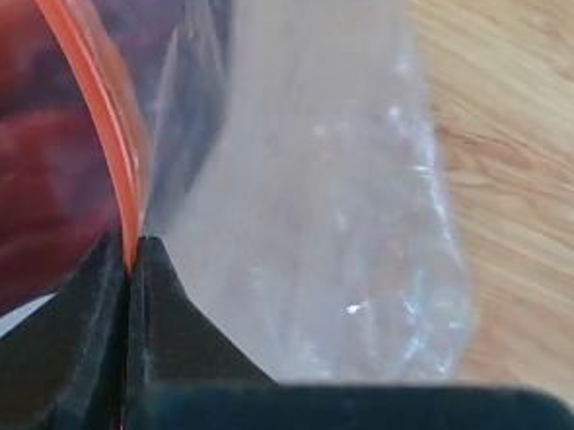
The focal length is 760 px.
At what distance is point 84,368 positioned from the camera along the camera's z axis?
82 mm

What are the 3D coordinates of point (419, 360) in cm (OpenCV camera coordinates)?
(5.6, 6.3, 35.0)

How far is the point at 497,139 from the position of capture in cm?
39.2

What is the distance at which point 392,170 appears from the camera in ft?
1.14

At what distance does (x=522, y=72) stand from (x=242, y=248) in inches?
7.18

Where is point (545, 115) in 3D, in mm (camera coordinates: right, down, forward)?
(128, -51, 401)

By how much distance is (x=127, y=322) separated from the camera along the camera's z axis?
10.3cm

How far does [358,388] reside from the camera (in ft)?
0.12

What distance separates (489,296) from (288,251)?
113 millimetres

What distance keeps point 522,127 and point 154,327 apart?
1.096 ft

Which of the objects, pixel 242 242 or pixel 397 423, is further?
pixel 242 242

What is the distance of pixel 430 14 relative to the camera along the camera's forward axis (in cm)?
39.2

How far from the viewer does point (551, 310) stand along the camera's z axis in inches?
15.28

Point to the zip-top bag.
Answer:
(325, 86)

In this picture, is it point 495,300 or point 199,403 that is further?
point 495,300

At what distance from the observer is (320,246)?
0.33 metres

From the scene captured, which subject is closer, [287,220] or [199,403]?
[199,403]
